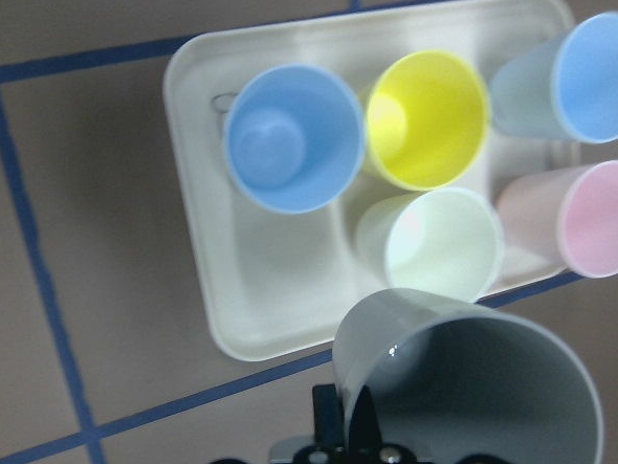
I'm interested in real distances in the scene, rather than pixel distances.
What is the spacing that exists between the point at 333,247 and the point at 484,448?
0.189 metres

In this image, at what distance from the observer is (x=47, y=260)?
0.309 metres

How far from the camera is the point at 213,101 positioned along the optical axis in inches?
12.50

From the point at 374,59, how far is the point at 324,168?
10.6 centimetres

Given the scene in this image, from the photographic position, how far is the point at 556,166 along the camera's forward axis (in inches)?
15.35

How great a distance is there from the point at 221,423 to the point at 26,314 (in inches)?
6.05

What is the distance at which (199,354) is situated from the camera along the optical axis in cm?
34.0

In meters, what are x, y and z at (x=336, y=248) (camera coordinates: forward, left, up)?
(0.354, -0.020, -0.012)

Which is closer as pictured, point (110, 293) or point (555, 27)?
point (110, 293)

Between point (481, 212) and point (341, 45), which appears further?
point (341, 45)

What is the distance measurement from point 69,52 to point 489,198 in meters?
0.310

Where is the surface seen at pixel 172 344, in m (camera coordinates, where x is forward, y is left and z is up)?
(0.334, 0.095, -0.078)

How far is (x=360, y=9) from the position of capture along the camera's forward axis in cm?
34.1

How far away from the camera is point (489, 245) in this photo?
290mm

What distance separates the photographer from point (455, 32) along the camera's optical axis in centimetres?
35.6

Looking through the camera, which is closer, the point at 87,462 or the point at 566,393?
the point at 566,393

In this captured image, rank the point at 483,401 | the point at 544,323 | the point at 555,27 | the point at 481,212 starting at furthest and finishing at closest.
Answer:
1. the point at 544,323
2. the point at 555,27
3. the point at 481,212
4. the point at 483,401

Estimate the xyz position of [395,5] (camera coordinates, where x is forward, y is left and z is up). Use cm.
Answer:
(34.7, -6.1, 16.1)

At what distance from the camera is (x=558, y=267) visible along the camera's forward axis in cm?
40.5

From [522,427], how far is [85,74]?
30.3 cm

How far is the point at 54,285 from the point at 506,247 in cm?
33.1

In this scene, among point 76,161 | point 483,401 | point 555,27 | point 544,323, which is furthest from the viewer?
point 544,323

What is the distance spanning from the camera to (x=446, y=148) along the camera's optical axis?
0.302 m
